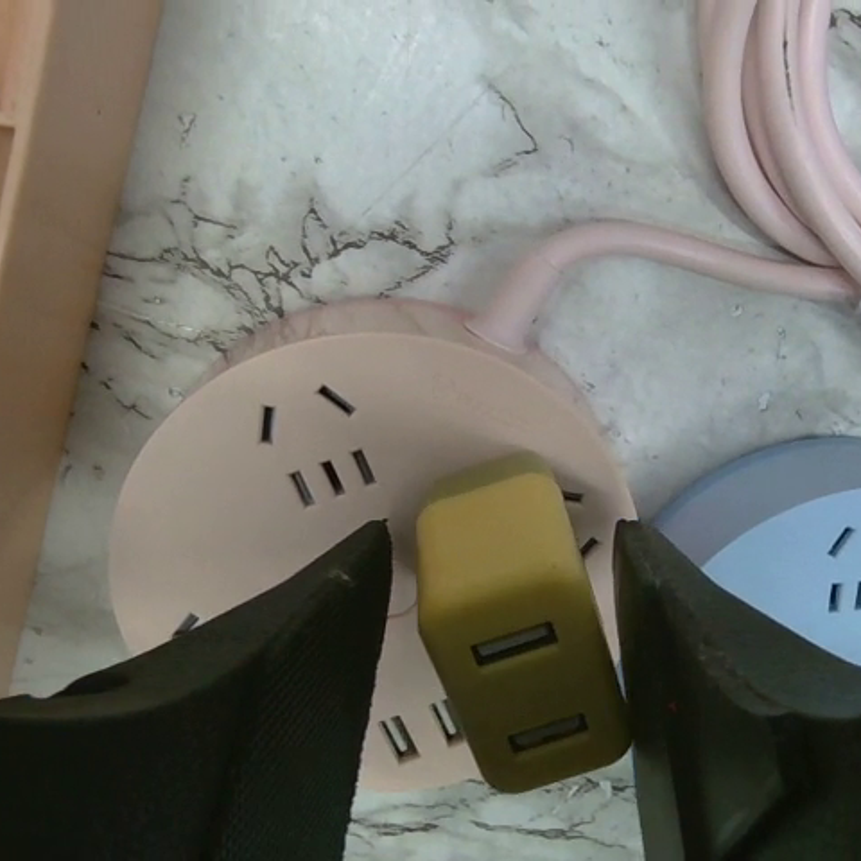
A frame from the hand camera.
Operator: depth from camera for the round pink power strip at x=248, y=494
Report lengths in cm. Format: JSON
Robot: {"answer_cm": 14.8}
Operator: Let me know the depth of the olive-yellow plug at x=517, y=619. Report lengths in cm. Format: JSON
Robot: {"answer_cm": 11.9}
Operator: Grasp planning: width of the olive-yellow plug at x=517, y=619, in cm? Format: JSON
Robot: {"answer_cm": 2.7}
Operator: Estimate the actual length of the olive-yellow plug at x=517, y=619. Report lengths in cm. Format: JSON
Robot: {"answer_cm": 5.5}
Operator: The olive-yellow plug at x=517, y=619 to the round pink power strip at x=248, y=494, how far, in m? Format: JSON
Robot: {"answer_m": 0.062}
